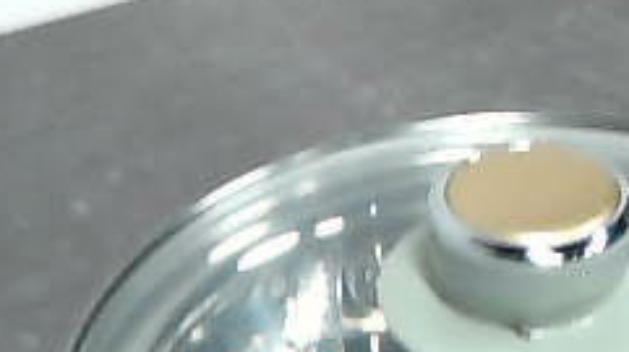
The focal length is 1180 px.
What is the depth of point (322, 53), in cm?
72.1
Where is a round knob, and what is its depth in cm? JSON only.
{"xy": [536, 220], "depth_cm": 25.0}
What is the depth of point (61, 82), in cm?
71.6
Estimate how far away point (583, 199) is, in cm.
25.4
